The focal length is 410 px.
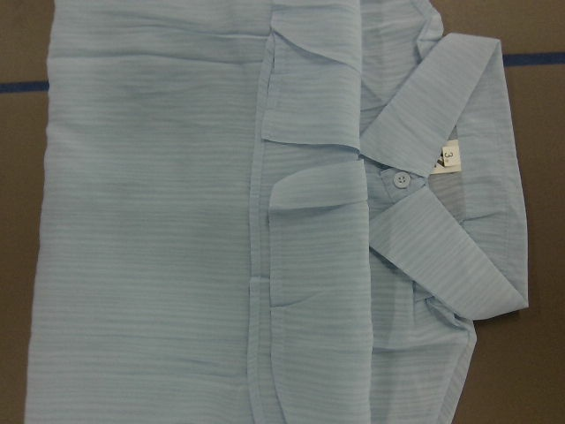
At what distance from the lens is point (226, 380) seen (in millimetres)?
292

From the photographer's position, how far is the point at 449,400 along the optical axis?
0.910 feet

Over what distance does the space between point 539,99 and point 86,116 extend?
358mm

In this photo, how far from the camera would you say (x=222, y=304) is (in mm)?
302

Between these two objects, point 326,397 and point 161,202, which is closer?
point 326,397

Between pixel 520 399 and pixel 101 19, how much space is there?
1.444 feet

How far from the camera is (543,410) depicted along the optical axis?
272mm

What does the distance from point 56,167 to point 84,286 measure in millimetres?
103

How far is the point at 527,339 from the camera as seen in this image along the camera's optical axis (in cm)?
28.0

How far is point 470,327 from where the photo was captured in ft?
0.92

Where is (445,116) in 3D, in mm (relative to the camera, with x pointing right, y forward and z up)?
(122, 309, 72)

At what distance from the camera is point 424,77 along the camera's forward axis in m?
0.31

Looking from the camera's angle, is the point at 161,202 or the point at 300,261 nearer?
the point at 300,261

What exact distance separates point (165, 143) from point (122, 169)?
41mm

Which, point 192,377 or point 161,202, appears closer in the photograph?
point 192,377

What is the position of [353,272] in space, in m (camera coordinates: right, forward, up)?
(0.050, 0.292, -0.044)

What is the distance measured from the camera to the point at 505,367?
0.915ft

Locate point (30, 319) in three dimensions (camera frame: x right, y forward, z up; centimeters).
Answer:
(-19.8, 31.8, -8.5)

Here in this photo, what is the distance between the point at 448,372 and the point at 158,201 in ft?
0.81

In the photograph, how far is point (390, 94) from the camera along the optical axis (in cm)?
31.8
